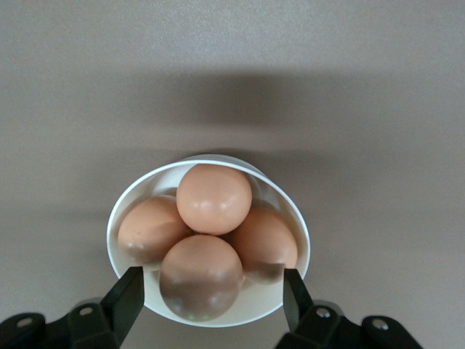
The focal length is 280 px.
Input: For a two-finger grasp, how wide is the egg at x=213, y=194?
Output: Approximately 41 millimetres
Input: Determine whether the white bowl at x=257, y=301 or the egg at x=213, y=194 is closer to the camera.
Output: The egg
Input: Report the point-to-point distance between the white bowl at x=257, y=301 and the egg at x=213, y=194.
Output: Approximately 90 millimetres
